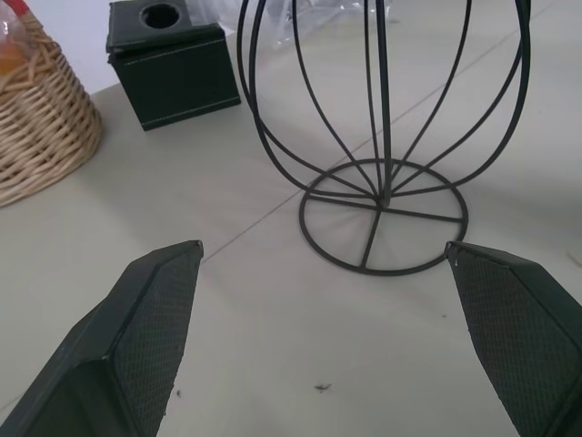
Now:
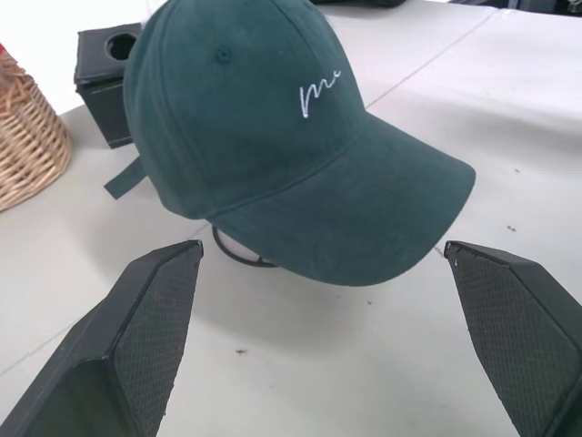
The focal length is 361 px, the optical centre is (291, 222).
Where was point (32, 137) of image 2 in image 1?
[57, 113]
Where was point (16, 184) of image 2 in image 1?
[38, 167]
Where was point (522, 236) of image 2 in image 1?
out of view
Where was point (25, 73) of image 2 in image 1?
[52, 40]
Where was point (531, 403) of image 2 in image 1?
on the gripper
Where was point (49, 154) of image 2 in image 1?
[76, 134]
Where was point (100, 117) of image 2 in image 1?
[134, 93]
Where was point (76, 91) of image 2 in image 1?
[109, 62]
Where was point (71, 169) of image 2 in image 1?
[100, 153]
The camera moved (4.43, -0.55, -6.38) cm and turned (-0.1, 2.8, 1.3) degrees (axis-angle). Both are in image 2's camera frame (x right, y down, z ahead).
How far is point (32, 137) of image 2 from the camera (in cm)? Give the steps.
Match in image 1: (57, 113)
Lens distortion: too large to triangulate
Depth ≈ 38.7 cm
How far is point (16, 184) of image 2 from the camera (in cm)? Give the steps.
Match in image 1: (38, 167)
Lens distortion: small
Corrected for the turn = (38, 167) rotated by (0.1, -2.8, -1.3) degrees = (9, 170)
Parallax in y = 170 - 184 = -14 px
Pixels from centre = 170 - 222 = -52 px
Depth = (focal length · move down - pixels from centre · move ahead) / parallax = (361 · (-0.55) - (-52) · (-6.38)) / (-14) = (-198.55 - 331.76) / (-14) = -530.31 / (-14) = 37.9 cm
